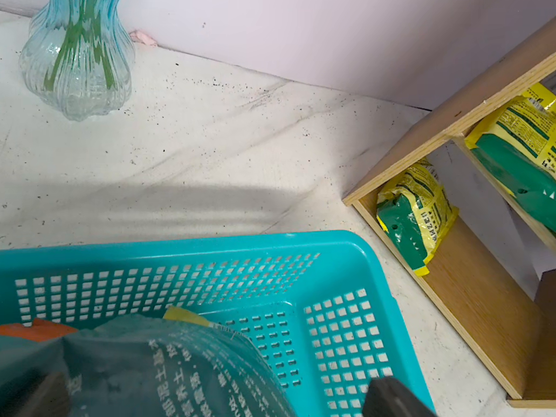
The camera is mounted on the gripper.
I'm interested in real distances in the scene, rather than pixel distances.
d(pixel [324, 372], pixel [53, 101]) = 386 mm.
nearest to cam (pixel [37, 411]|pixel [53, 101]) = Pixel [37, 411].
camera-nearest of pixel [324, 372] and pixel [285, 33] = Pixel [324, 372].
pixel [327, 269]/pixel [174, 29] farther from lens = Pixel [174, 29].
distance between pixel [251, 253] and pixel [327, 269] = 102 mm.
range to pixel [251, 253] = 302 mm.
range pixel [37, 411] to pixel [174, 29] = 468 mm.
